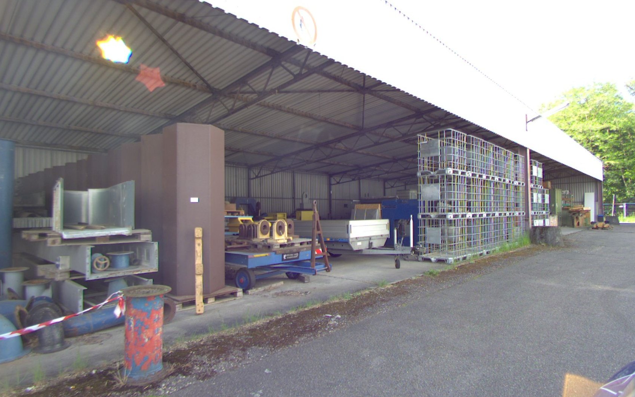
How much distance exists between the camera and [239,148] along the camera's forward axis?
18.6 m

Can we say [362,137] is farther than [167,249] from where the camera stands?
Yes

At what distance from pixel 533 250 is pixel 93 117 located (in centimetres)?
1580

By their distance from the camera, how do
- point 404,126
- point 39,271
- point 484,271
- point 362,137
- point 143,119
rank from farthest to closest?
point 362,137, point 404,126, point 143,119, point 484,271, point 39,271

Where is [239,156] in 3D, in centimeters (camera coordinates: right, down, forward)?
(-429, -225, 2057)

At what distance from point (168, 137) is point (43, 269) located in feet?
8.32

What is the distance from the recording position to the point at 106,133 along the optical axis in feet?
46.4

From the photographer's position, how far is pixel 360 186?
30901 mm

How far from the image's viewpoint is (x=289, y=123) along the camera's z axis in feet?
51.2

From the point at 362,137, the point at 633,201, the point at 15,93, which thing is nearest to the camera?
the point at 15,93

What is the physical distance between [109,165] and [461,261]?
8703mm

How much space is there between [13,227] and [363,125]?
1315 cm

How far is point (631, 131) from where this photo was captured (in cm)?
5790

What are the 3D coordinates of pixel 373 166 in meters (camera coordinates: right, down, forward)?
(4.08, -2.21, 27.34)

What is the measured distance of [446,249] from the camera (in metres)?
11.5

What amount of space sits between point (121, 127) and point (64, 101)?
9.59 ft

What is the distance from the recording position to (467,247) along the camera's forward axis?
12214 millimetres

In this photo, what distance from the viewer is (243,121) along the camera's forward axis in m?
14.7

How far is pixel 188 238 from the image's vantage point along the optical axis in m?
5.54

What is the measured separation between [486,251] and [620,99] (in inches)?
1748

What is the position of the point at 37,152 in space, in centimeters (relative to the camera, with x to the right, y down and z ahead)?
(-1130, -180, 1494)

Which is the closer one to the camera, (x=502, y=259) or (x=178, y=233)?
(x=178, y=233)

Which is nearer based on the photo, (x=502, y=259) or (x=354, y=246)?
(x=354, y=246)
